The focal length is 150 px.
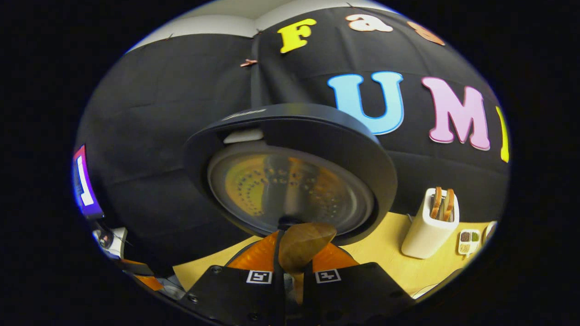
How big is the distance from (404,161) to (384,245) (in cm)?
40.2

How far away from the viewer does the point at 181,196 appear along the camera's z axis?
2.112 feet

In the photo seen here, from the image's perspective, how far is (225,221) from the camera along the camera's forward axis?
2.728 feet

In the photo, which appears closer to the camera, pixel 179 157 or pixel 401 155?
pixel 401 155

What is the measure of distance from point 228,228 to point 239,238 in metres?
0.14

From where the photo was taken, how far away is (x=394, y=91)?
43.2 cm

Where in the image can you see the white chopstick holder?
(431,226)

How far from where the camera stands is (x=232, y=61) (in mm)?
763

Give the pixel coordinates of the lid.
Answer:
(290,180)

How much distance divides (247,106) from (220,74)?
13.62 inches

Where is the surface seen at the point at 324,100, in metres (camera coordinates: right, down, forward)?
(0.174, -0.365, 0.675)

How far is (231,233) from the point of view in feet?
2.79

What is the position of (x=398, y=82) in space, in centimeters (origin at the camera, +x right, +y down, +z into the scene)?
(46.2, -39.2, 39.8)

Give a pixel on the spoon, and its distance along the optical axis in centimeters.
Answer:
(304, 245), 7.4 centimeters

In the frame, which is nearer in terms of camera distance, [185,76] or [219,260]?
[219,260]

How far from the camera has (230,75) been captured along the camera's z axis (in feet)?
2.57

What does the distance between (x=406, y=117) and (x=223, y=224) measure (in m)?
1.21

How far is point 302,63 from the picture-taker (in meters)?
0.67

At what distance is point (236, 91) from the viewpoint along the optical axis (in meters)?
0.83
